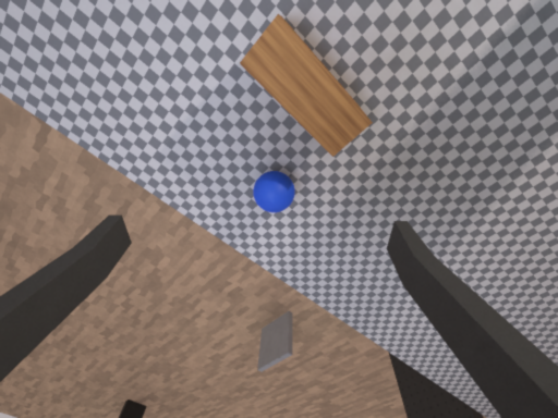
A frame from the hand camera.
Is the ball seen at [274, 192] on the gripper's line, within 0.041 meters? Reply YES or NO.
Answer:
NO.
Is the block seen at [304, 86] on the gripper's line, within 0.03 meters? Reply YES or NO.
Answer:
NO.
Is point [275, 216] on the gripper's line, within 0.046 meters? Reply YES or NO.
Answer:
NO.
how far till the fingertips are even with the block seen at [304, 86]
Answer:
About 11.1 centimeters.
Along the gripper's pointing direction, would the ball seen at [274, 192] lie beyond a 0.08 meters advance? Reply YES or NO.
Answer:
YES.
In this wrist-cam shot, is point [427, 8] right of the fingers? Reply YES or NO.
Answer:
YES.
